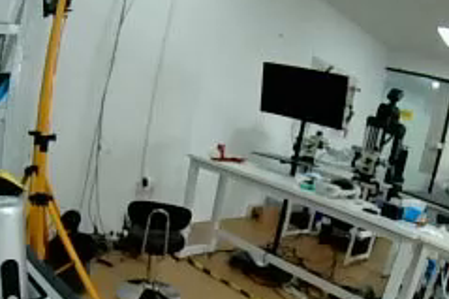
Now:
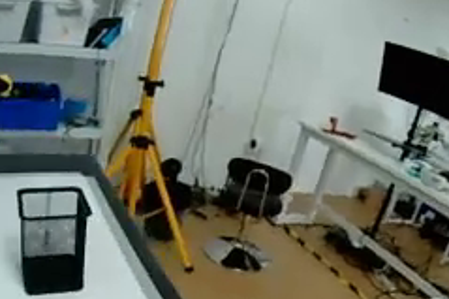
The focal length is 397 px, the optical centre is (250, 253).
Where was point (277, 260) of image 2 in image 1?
[186, 293]
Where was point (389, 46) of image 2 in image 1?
[268, 65]
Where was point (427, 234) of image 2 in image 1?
[326, 239]
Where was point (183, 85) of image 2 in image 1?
[70, 134]
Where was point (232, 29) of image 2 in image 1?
[112, 70]
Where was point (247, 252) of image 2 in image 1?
[157, 292]
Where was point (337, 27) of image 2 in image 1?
[214, 54]
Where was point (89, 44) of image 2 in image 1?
out of view
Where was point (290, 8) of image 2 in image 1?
[167, 41]
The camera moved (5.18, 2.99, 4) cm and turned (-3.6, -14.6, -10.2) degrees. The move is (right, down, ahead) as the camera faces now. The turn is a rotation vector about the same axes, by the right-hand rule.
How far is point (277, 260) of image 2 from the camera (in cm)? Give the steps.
Match in image 1: (186, 293)
Lens distortion: small
Corrected for the turn = (186, 293) rotated by (3.6, 14.6, 10.2) degrees = (284, 265)
Disparity in x = 284 − 277 = 7 px, too small to triangulate
Depth ≈ 233.1 cm
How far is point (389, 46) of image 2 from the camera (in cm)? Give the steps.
Match in image 1: (268, 65)
Lens distortion: too large to triangulate
Depth ≈ 218.2 cm
